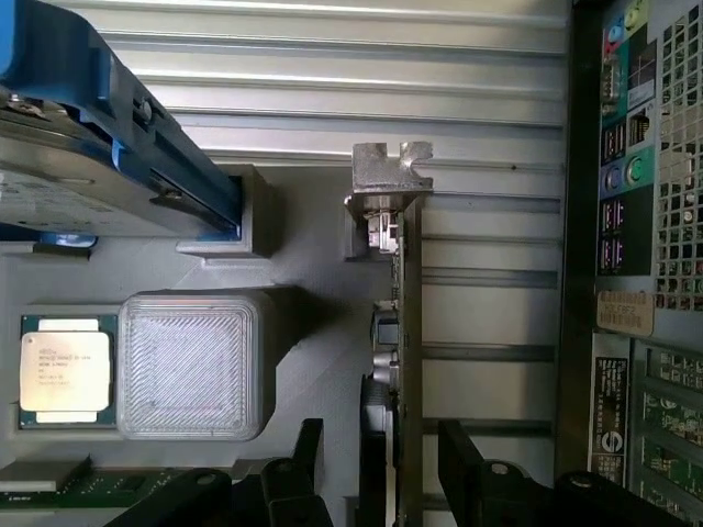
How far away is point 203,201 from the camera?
141mm

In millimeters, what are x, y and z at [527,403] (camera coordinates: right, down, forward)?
(92, 70, 224)

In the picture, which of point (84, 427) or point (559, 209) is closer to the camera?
point (84, 427)

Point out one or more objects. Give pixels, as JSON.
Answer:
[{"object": "gpu", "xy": [408, 320]}]

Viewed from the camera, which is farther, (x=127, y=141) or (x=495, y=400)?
(x=495, y=400)

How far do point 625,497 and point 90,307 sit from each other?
0.721ft

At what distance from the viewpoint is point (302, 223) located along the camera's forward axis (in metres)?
0.220

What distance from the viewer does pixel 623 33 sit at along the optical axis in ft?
0.640

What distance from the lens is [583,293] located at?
0.210 meters

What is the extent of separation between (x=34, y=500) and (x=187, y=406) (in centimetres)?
17.2

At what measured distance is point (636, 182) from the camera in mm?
183

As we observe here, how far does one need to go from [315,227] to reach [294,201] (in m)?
0.017

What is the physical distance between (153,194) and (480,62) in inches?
7.46

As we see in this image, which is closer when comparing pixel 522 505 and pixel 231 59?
pixel 522 505

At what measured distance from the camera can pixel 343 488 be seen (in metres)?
0.216

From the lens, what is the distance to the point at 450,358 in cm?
22.5

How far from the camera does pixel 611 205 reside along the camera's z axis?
0.656ft

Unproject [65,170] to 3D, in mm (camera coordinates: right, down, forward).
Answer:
(-68, -23, 102)
